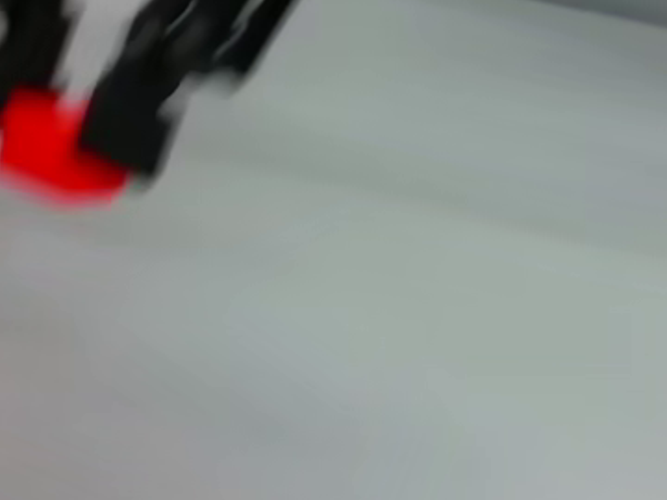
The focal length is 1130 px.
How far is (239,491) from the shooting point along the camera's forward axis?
33.8cm

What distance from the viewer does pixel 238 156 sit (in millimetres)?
516

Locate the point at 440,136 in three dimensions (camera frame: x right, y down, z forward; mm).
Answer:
(54, -58, 573)

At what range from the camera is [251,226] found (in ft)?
1.530

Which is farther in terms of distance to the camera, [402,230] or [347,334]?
[402,230]

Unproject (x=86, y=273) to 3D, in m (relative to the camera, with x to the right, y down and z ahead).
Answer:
(-0.091, 0.009, 0.418)

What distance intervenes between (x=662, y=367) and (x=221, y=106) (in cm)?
24.7

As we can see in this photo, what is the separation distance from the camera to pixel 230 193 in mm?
487

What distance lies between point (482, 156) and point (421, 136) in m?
0.033

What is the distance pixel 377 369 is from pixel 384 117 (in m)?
0.211

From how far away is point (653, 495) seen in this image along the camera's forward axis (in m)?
0.371

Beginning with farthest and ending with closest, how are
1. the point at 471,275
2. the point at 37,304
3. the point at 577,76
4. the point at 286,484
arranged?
the point at 577,76
the point at 471,275
the point at 37,304
the point at 286,484

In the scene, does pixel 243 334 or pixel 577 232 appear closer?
pixel 243 334

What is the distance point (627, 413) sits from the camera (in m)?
0.406

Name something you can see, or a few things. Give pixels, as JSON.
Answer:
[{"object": "red block", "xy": [52, 149]}]

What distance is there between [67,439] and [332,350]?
10.4 centimetres

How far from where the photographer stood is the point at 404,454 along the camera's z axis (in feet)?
1.198

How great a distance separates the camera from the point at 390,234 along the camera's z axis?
483mm
